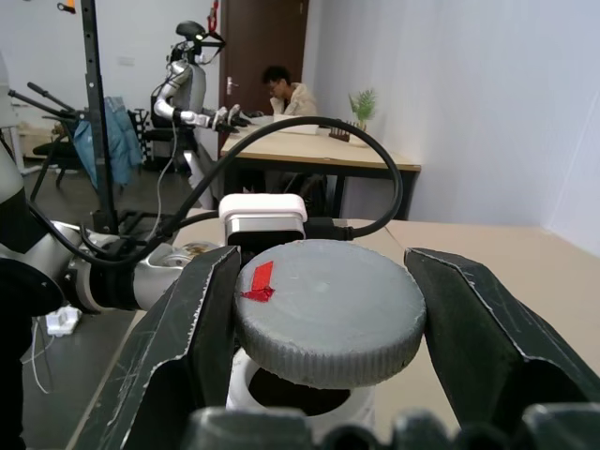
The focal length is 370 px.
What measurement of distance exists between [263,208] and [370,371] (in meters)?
0.125

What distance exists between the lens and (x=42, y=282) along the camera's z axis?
10.93 inches

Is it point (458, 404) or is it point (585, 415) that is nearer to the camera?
point (585, 415)

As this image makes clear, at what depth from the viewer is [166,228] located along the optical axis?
275 mm

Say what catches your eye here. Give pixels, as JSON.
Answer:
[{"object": "desk", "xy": [291, 145]}]

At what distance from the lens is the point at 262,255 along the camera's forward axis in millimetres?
105

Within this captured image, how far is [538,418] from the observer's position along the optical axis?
0.182 ft

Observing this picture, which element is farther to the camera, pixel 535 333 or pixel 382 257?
pixel 382 257

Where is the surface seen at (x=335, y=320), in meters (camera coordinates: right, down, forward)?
(0.009, 0.021, 0.081)

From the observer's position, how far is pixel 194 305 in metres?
0.068

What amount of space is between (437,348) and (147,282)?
26.0cm

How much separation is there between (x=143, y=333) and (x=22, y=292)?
0.907ft

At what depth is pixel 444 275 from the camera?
0.270ft

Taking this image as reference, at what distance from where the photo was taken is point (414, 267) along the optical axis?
0.100 metres

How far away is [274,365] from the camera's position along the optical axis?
76mm

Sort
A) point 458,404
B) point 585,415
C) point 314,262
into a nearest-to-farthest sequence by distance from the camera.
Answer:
point 585,415
point 458,404
point 314,262

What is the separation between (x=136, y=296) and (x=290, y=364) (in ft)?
0.847

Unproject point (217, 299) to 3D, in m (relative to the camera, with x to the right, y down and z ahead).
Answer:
(-0.016, 0.015, 0.075)
